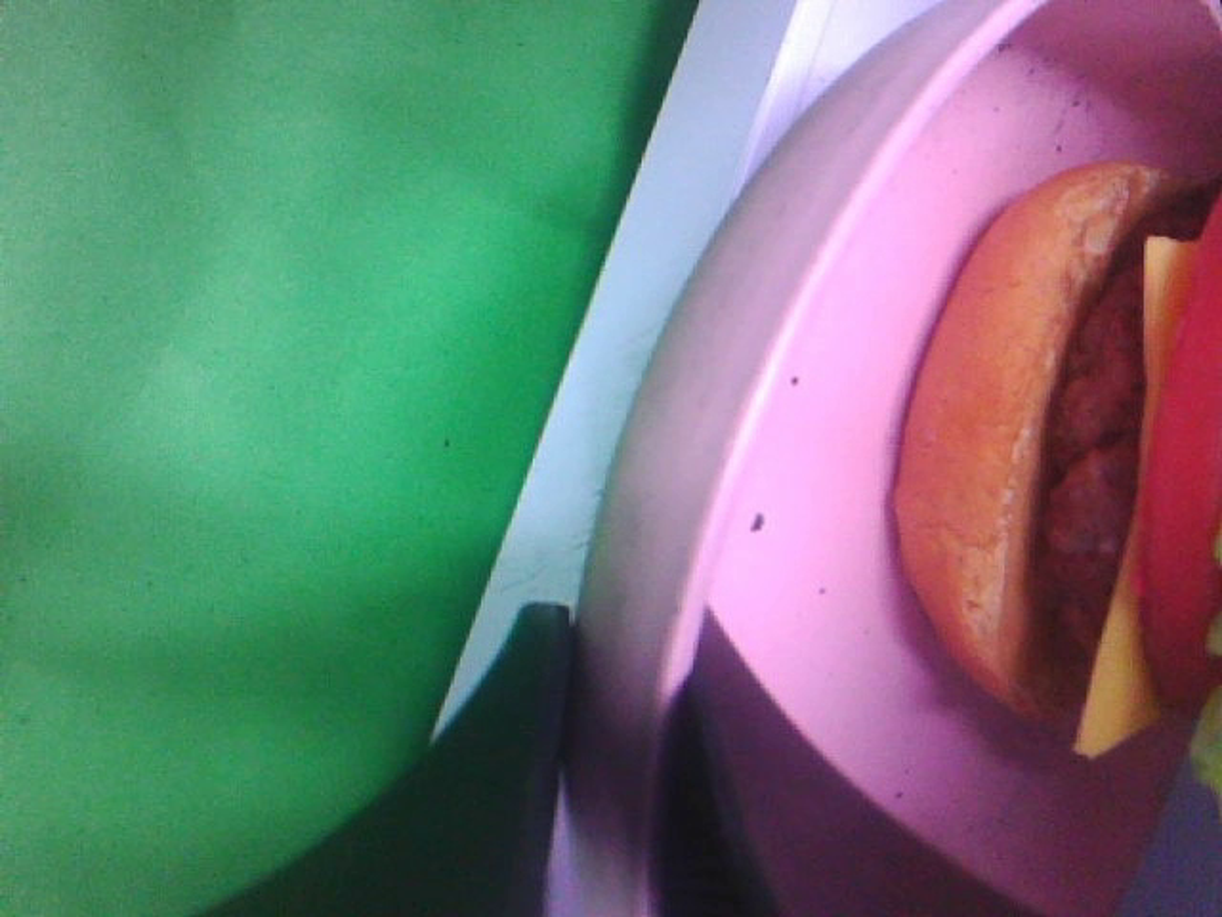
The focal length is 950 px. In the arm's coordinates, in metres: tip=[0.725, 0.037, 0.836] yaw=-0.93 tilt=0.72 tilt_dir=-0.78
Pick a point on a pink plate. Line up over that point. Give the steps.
Pink plate: at (816, 411)
Going straight down, the gripper lands at: (336, 514)
Offset right in the image ≈ 0.052 m
Offset up in the image ≈ 0.024 m
Image right, in the arm's axes = (cos(yaw), sin(yaw)) = (cos(-0.93), sin(-0.93)) = (0.598, -0.802)
Image up, in the arm's axes = (-sin(yaw), cos(yaw)) = (0.802, 0.598)
Move = offset right × image right + offset up × image up = 0.052 × (0.598, -0.802) + 0.024 × (0.802, 0.598) = (0.050, -0.027) m
Goal = tip + move = (0.725, 0.037) + (0.050, -0.027) = (0.775, 0.010) m
Length of the move = √(0.050² + (-0.027)²) = 0.057 m
Lined up already (within 0.02 m)? 0.057 ≥ 0.02, so no
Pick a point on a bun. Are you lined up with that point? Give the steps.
Bun: at (969, 486)
Going straight down, the gripper lands at: (336, 514)
Offset right in the image ≈ 0.075 m
Offset up in the image ≈ 0.010 m
Image right, in the arm's axes = (cos(yaw), sin(yaw)) = (cos(-0.93), sin(-0.93)) = (0.598, -0.802)
Image up, in the arm's axes = (-sin(yaw), cos(yaw)) = (0.802, 0.598)
Move = offset right × image right + offset up × image up = 0.075 × (0.598, -0.802) + 0.010 × (0.802, 0.598) = (0.053, -0.054) m
Goal = tip + move = (0.725, 0.037) + (0.053, -0.054) = (0.778, -0.017) m
Length of the move = √(0.053² + (-0.054)²) = 0.076 m
Lined up (within 0.02 m)? 0.076 ≥ 0.02, so no
